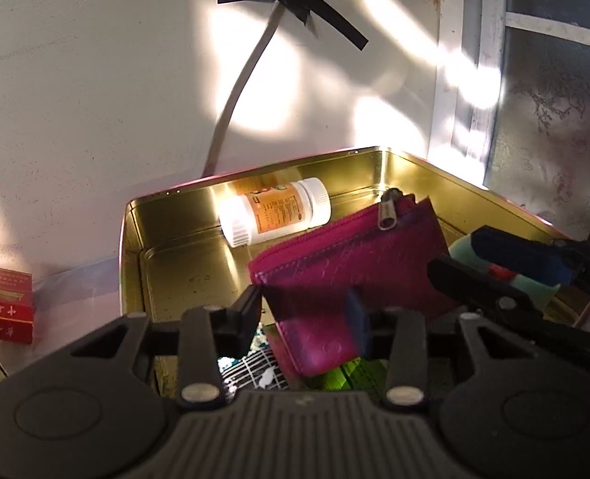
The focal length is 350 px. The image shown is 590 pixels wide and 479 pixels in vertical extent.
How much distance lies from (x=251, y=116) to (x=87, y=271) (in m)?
0.248

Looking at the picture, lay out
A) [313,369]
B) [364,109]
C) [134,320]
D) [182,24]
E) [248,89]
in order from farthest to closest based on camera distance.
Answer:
[364,109], [248,89], [182,24], [313,369], [134,320]

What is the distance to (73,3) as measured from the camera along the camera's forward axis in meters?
0.210

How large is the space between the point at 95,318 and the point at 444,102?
1.785 feet

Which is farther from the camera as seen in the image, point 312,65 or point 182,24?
point 312,65

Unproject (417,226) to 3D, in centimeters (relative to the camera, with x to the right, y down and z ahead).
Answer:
(6.2, -0.6, 16.9)

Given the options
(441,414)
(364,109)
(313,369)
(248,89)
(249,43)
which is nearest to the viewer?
(441,414)

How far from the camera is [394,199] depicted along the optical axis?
17.1 centimetres

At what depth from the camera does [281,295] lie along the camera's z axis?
0.165 metres

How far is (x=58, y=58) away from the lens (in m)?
0.231

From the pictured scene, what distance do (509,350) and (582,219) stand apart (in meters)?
0.472

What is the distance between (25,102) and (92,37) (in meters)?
0.088

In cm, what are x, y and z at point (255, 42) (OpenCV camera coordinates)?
(-4.3, -20.5, 32.1)

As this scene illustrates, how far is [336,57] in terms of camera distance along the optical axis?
37.6cm

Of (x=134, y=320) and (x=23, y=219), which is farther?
(x=23, y=219)

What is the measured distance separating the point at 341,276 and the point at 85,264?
0.308 metres

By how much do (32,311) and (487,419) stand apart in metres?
0.335

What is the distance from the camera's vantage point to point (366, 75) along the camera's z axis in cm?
40.9

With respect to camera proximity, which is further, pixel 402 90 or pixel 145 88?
pixel 402 90

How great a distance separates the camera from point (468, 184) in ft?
1.009

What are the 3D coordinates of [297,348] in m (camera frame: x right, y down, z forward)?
(0.001, 0.055, 0.170)

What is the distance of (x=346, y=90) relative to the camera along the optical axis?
40.6 cm

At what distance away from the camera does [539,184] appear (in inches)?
16.86
